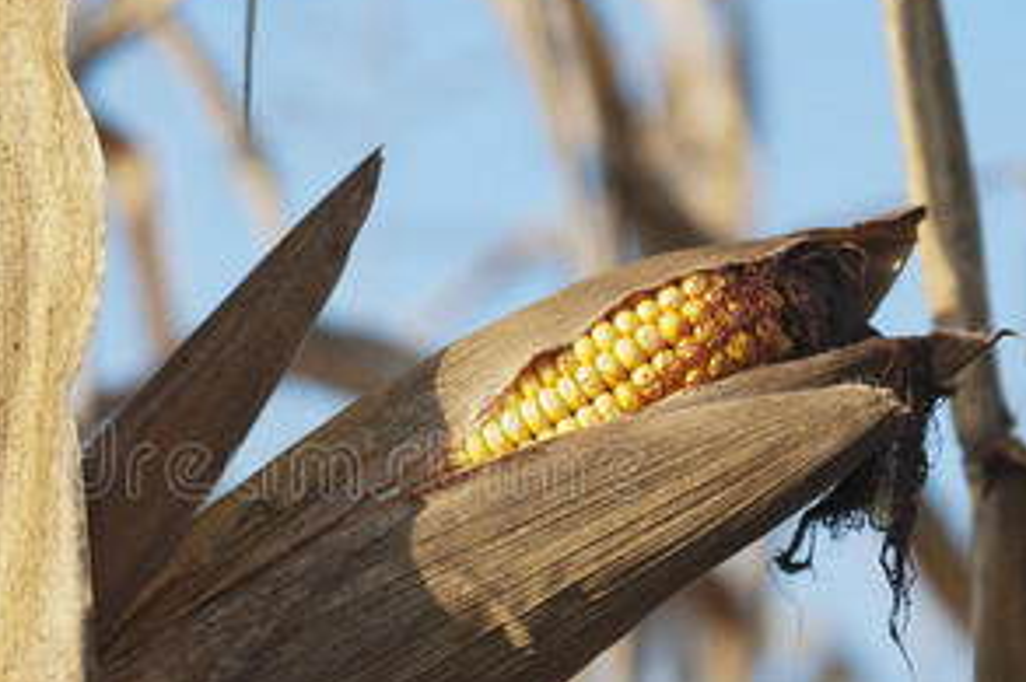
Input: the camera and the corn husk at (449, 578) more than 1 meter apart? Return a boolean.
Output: False
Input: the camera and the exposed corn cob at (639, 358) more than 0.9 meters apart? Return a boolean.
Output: False
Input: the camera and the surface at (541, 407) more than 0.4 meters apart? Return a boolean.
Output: True
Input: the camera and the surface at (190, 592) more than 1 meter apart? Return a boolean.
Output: False
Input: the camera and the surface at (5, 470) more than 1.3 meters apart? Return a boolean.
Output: False
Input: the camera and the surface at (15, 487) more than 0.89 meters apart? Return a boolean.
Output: False
